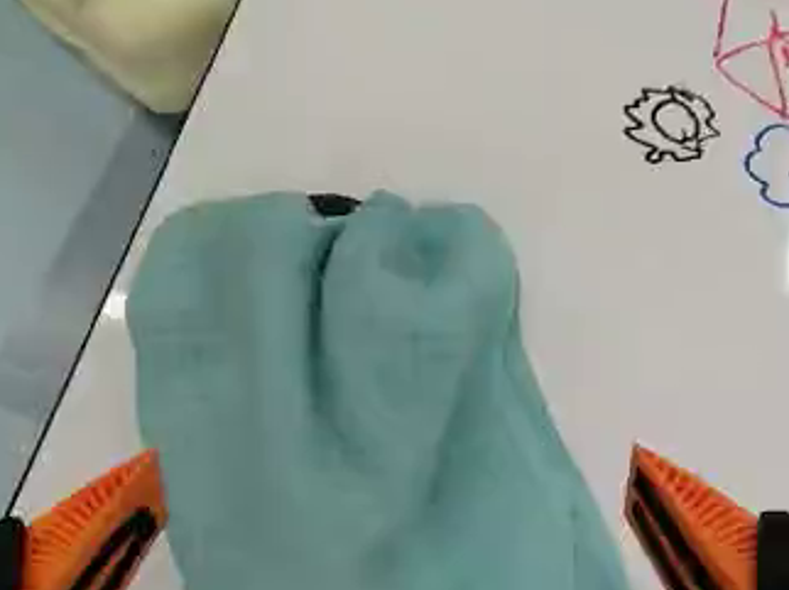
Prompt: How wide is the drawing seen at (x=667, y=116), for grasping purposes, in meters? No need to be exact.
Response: 0.05 meters

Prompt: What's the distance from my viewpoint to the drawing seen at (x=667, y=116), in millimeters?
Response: 312 millimeters

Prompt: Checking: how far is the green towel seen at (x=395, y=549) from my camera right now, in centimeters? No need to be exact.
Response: 21 centimeters

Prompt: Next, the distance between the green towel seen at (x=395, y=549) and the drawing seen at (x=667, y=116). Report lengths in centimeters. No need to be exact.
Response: 26 centimeters

